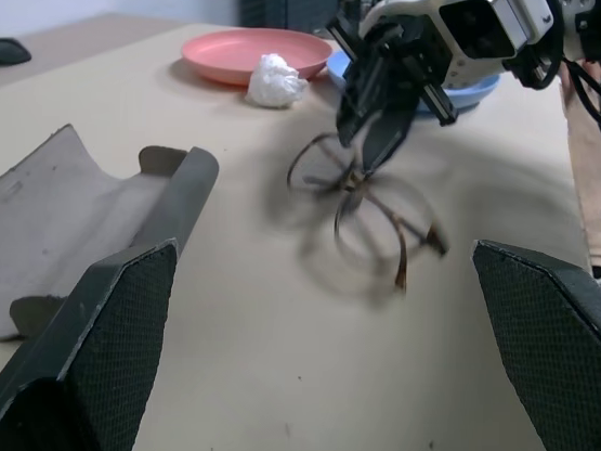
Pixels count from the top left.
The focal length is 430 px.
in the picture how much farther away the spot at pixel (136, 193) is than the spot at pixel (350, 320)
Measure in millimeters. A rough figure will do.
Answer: 83mm
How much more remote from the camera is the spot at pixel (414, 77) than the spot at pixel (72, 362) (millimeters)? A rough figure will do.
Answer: 224mm
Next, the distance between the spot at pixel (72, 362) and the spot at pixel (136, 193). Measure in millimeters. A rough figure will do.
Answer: 265mm
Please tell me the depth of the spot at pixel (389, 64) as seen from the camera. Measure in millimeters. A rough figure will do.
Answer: 277mm
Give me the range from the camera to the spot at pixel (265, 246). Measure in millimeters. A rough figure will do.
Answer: 266mm
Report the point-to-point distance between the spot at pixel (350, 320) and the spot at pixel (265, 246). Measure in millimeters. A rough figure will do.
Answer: 75mm
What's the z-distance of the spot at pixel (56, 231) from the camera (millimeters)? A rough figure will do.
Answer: 262mm
